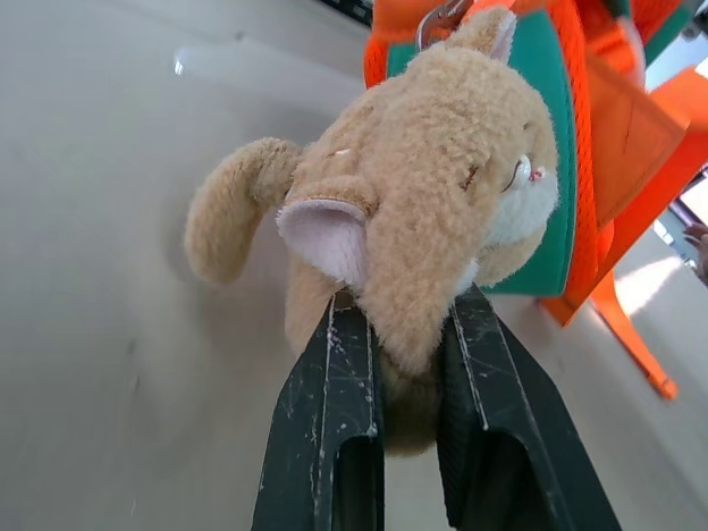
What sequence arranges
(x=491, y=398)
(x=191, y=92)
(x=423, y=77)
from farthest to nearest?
(x=191, y=92) → (x=423, y=77) → (x=491, y=398)

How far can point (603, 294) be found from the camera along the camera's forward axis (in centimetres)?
34.4

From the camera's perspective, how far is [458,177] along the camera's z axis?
0.239ft

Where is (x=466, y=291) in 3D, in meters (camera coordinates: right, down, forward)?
(0.019, 0.004, 0.074)

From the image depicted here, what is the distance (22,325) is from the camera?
0.327ft

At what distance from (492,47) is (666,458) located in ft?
0.806

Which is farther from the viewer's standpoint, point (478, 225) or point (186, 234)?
point (186, 234)

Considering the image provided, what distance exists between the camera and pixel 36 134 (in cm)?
13.4

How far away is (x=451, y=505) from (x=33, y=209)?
124mm

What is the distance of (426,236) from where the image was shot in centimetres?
7.1

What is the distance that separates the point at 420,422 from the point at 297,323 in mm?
38

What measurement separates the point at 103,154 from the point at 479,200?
0.126 m

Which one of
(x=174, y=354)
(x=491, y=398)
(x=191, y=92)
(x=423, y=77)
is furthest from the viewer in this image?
(x=191, y=92)

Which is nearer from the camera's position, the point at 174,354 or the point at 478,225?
the point at 478,225

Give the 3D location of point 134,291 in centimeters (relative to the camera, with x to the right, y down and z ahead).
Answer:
(-5.9, 0.7, 12.0)

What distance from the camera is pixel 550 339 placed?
248 millimetres

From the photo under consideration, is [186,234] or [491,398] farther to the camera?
[186,234]

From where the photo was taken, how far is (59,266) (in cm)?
11.3

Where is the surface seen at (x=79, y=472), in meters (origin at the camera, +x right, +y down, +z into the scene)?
(-0.055, 0.042, 0.089)

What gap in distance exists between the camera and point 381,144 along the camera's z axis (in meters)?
0.083

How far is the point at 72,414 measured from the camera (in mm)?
94
